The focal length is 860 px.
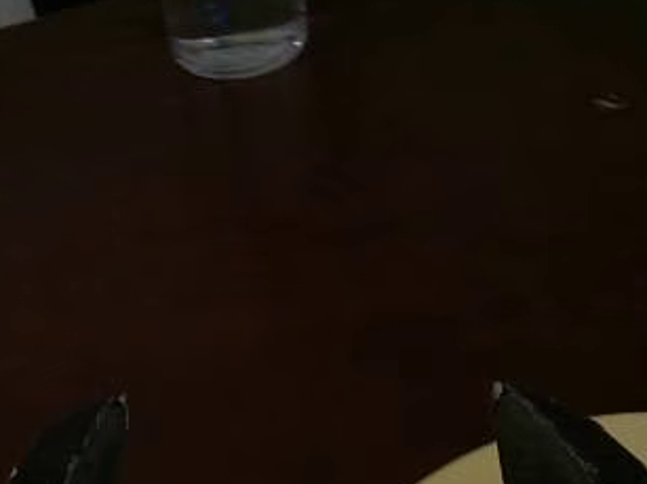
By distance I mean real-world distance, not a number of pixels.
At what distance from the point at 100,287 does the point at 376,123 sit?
149 mm

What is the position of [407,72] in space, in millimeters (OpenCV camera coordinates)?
(40, -81, 429)

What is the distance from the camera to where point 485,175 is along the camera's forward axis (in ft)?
1.167

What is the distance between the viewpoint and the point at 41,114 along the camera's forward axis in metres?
0.430

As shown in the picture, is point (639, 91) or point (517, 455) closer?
point (517, 455)

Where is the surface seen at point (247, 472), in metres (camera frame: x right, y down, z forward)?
(-0.022, 0.068, 0.248)

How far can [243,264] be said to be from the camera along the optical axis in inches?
12.74

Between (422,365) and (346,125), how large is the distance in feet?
0.504

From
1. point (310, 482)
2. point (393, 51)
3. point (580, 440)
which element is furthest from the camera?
point (393, 51)

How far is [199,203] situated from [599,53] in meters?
0.206

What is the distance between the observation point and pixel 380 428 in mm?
258

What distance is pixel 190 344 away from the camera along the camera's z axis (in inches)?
11.53

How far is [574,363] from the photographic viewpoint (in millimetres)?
273

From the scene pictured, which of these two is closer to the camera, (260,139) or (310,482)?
(310,482)

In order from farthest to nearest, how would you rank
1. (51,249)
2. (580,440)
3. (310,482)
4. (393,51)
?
(393,51) → (51,249) → (310,482) → (580,440)

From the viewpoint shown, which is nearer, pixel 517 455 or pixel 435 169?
pixel 517 455

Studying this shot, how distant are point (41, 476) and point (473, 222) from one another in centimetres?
26.5

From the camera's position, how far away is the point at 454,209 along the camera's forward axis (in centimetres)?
34.0

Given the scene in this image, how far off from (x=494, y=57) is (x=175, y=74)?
0.523 ft

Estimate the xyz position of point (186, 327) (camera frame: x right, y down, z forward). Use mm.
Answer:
(-49, 30, 300)

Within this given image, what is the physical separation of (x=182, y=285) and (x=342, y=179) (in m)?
0.086

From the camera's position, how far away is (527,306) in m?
0.294

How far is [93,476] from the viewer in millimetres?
89
